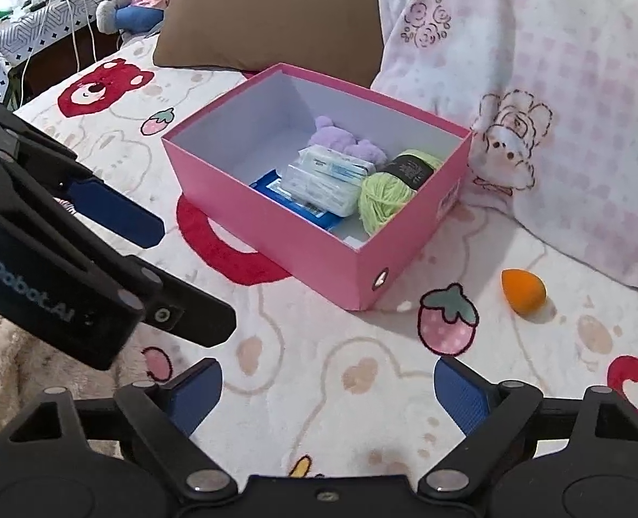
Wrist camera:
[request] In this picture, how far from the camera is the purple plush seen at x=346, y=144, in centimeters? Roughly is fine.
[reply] 49
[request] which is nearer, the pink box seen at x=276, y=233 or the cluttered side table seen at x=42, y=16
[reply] pink box
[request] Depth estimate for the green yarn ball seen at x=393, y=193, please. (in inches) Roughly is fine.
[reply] 15
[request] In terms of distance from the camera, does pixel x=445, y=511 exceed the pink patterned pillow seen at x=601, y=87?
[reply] Nope.
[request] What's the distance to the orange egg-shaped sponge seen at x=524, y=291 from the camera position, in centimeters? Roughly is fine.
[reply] 35
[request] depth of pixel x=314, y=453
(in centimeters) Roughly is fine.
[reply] 31
